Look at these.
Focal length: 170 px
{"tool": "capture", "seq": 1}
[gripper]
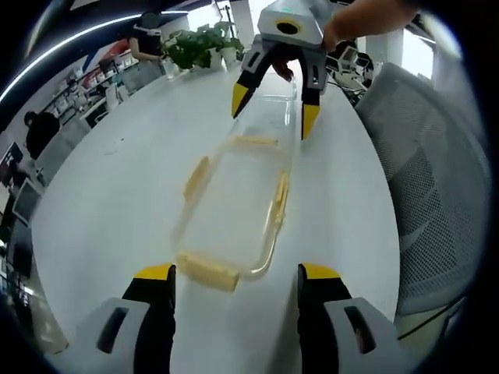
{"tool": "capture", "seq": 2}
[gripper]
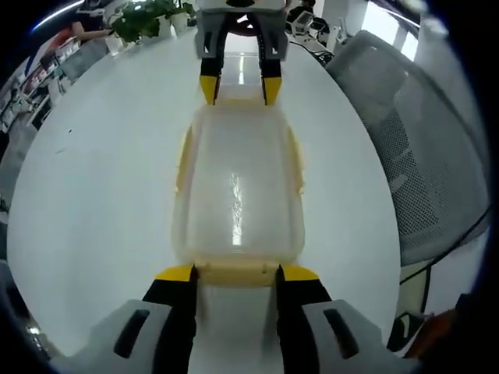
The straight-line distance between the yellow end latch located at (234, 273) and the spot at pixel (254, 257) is 0.019 meters.
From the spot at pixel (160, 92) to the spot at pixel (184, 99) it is 0.068 meters.
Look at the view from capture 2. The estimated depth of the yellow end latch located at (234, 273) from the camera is 0.112 meters.
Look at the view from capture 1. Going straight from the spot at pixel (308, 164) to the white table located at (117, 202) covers 0.311 meters.
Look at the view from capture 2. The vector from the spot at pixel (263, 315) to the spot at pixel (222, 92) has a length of 0.266 meters.
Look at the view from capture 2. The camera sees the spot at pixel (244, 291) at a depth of 0.111 meters.
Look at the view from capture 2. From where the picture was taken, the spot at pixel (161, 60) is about 0.292 meters away.
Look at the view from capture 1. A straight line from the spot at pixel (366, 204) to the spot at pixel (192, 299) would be 0.226 meters long.
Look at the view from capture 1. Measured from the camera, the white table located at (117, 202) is 0.218 meters away.
